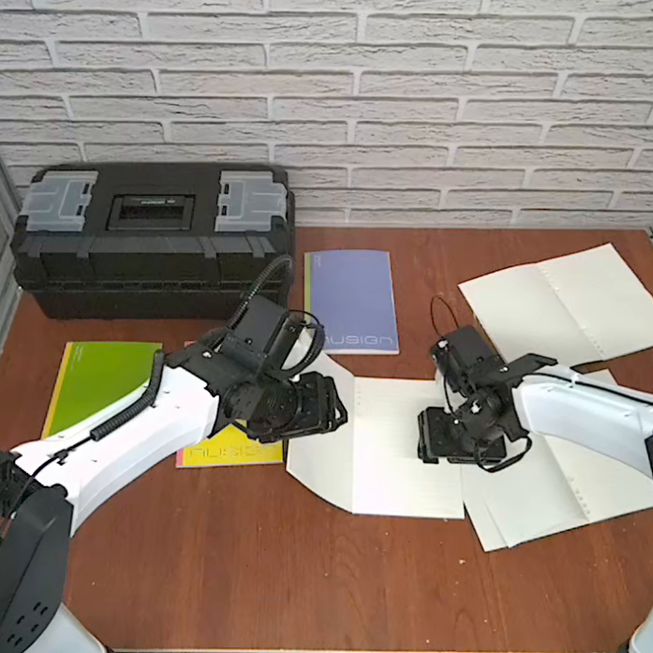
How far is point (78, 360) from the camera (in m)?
1.042
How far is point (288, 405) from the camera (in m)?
0.749
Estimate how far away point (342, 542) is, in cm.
87.7
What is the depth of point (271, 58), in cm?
102.0
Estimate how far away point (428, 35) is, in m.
0.989
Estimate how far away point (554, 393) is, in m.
0.644
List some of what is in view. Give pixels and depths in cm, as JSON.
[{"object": "black plastic toolbox", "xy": [101, 240], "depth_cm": 97.2}]
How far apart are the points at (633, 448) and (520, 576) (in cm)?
38.5
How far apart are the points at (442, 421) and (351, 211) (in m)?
0.505
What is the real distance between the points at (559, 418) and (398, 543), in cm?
33.9
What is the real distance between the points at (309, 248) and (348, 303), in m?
0.138
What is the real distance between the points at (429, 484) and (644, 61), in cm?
70.5
